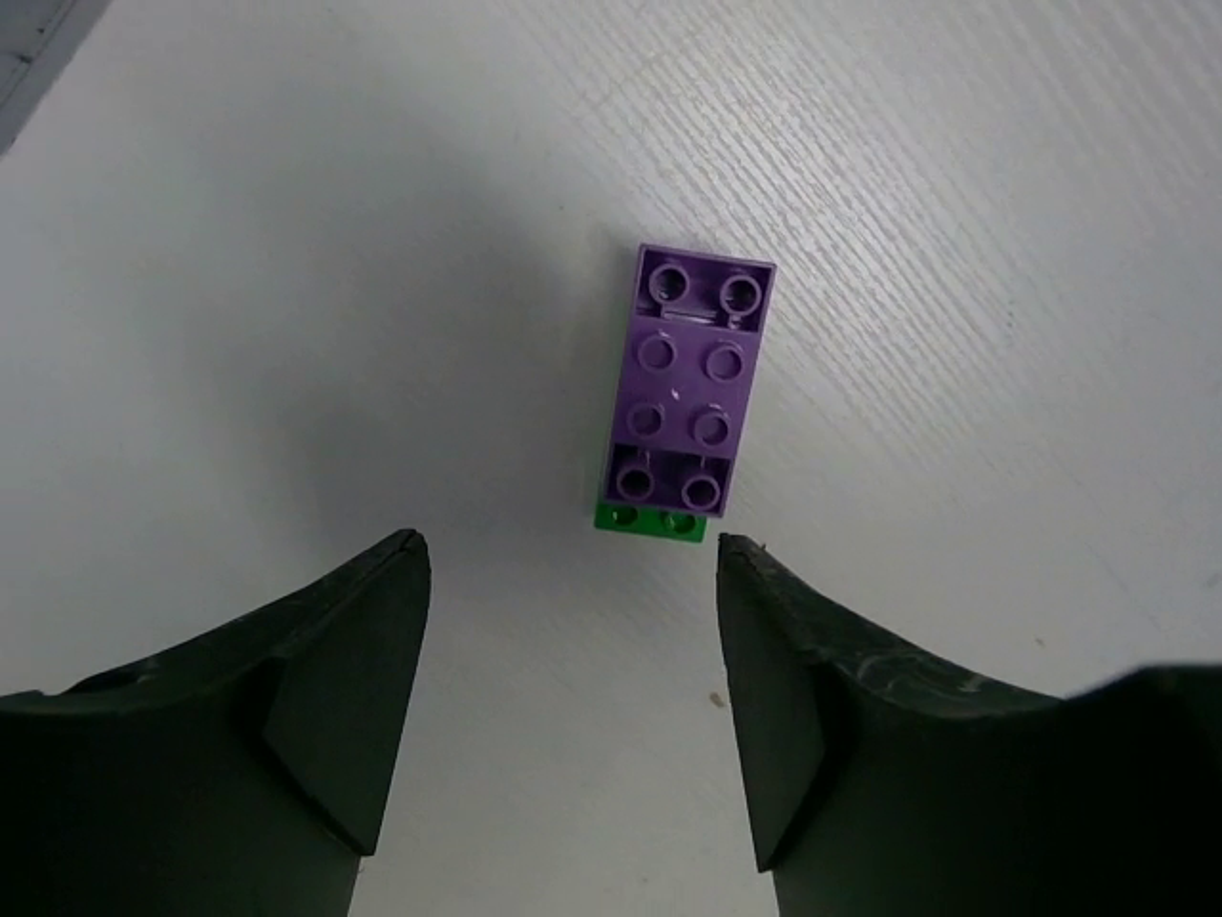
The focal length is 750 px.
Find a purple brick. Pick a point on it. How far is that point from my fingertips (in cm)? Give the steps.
Where the fingertips would meet: at (569, 550), depth ≈ 14.9 cm
Purple brick: at (688, 392), depth ≈ 17.9 cm
Forward = object depth - fingertip depth = 17.9 - 14.9 = 3.0 cm
Right of the fingertips ≈ 2.7 cm
Down from the fingertips ≈ -3.4 cm
Distance = sqrt(forward^2 + right^2 + down^2) = sqrt(3.0^2 + 2.7^2 + (-3.4)^2) = 5.3 cm
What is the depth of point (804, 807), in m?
0.09
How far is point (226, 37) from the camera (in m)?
0.18
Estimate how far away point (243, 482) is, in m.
0.22
